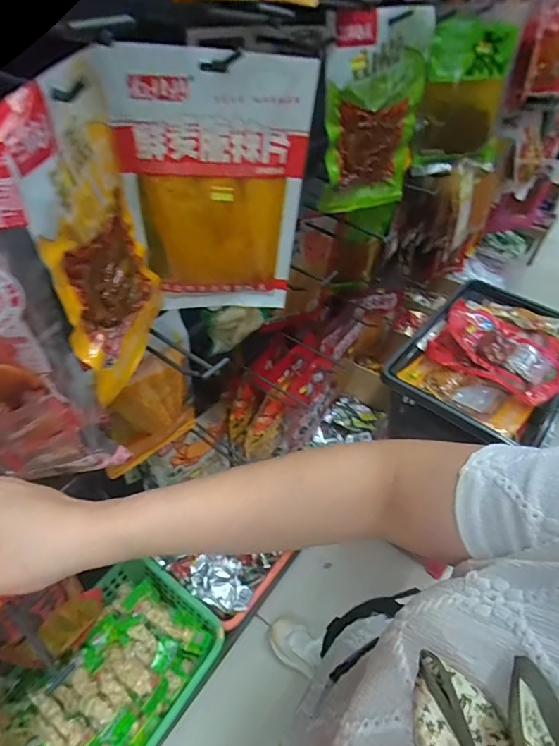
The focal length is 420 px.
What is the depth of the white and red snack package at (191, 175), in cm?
43.2
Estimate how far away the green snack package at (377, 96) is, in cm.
59.7
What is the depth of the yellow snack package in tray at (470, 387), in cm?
84.4
